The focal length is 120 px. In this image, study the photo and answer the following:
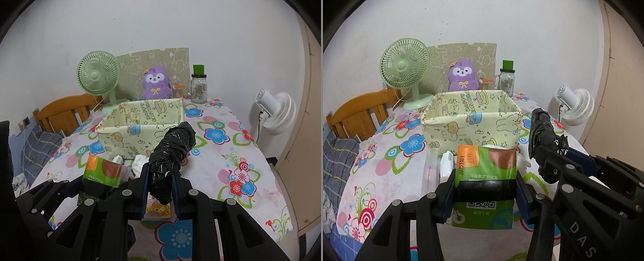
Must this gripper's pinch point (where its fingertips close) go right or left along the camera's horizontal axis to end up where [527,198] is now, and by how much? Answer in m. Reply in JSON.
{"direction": "right", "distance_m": 0.029}

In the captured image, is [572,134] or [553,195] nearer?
[553,195]

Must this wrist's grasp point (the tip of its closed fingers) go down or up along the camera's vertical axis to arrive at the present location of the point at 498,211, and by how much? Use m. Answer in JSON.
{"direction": "down", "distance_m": 0.022}

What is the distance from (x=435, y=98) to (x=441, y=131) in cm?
13.4

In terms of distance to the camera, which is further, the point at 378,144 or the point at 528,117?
the point at 528,117

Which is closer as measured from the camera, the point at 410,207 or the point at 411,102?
the point at 410,207

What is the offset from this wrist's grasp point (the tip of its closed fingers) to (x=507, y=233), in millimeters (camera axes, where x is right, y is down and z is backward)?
(34, 103, -14)

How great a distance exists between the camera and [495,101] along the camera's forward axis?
0.35 m

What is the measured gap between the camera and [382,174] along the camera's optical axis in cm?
20.9

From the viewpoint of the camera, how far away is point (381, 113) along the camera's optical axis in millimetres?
570

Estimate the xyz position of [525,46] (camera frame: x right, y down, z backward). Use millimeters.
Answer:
(238, -551, -542)

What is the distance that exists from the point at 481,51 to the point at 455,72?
204 mm

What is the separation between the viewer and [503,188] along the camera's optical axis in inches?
3.71

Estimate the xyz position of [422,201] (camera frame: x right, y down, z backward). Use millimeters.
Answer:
(-41, 40, -67)

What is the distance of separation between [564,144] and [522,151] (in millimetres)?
186

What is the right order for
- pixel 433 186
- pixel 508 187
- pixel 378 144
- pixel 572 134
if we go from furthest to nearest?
pixel 572 134
pixel 378 144
pixel 433 186
pixel 508 187

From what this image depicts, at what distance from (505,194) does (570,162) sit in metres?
0.06

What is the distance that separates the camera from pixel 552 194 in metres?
0.19

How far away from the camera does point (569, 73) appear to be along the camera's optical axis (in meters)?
0.67

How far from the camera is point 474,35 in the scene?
47.1 centimetres

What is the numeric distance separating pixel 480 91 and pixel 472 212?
1.026 ft

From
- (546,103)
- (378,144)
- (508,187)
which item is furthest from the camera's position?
(546,103)

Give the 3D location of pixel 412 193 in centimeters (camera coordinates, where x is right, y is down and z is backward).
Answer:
(-13.6, 9.9, -18.9)

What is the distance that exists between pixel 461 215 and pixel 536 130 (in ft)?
0.37

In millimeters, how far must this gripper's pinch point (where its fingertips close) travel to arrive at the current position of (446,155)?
130

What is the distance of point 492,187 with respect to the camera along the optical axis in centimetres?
9.4

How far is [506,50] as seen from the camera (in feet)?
1.81
